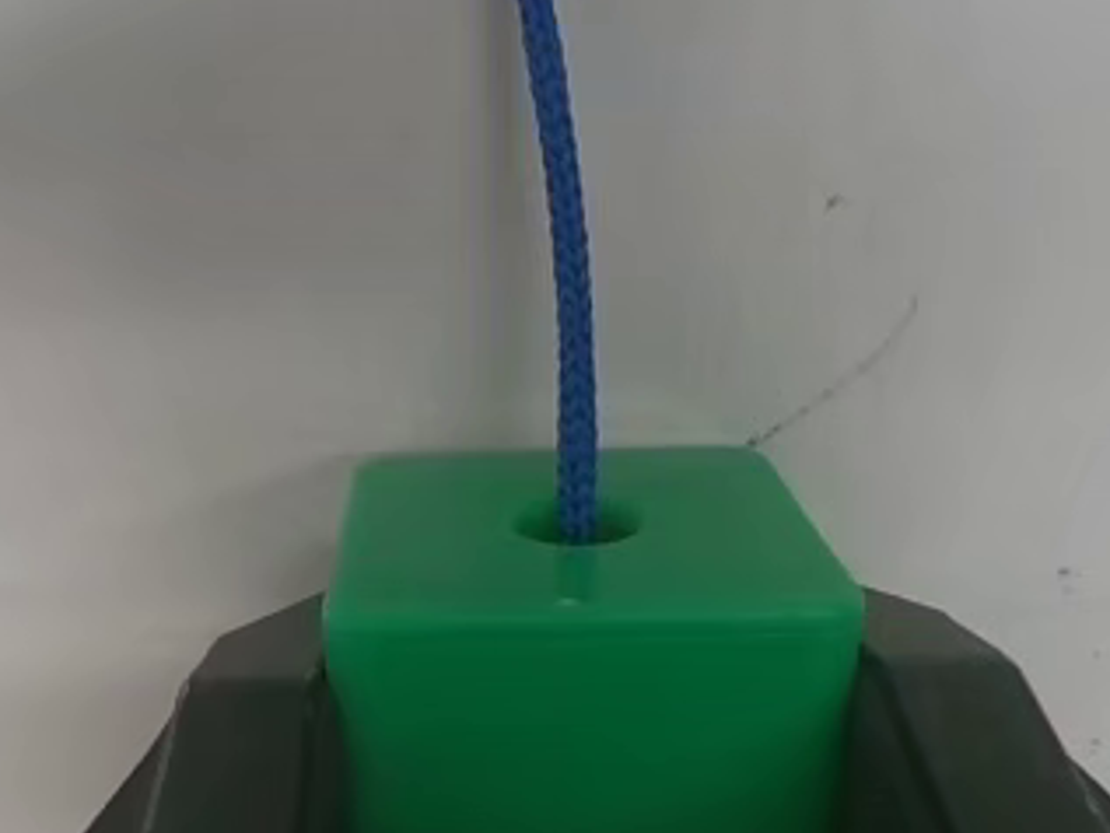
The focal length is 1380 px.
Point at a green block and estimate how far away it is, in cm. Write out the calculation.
Position in the image: (593, 729)
Edge pixels: (349, 752), (840, 743)
Apparent size = √((840 − 349)² + (752 − 743)²) = 491 px
Real size ≈ 2.7 cm
Distance = focal length × real size / apparent size = 1380 × 2.7 / 491 = 7.6 cm
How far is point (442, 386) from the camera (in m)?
0.099
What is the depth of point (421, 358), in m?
0.098
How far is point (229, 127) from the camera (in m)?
0.093
